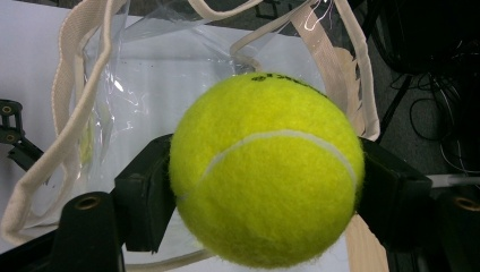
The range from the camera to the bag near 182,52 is 0.350 metres.
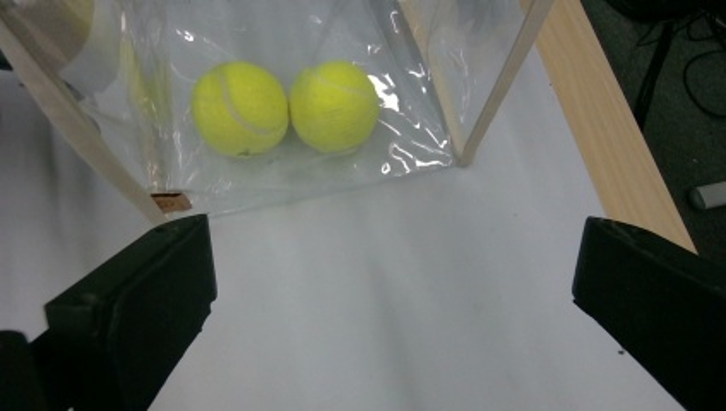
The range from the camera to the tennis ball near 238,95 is 0.242 metres.
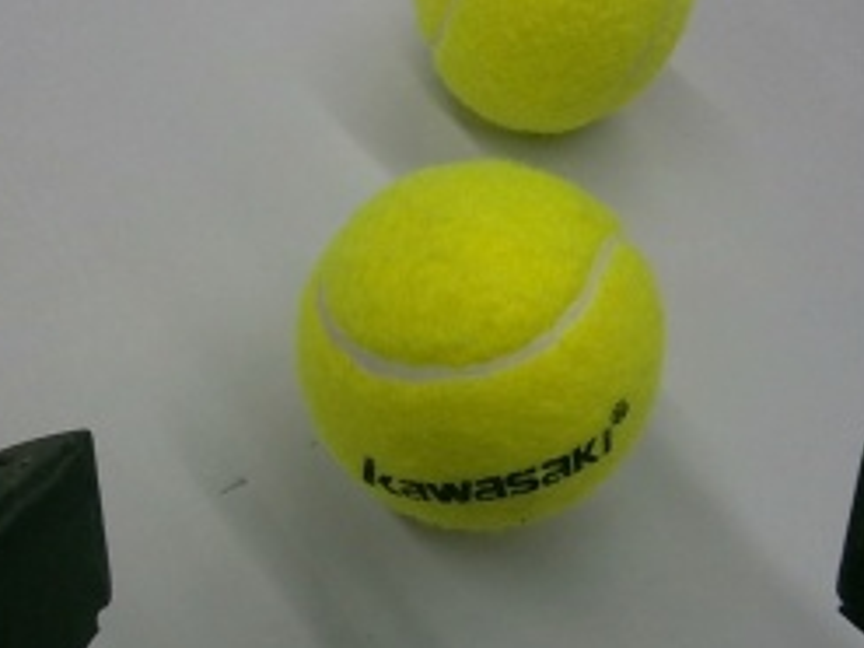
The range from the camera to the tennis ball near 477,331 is 0.110 metres.
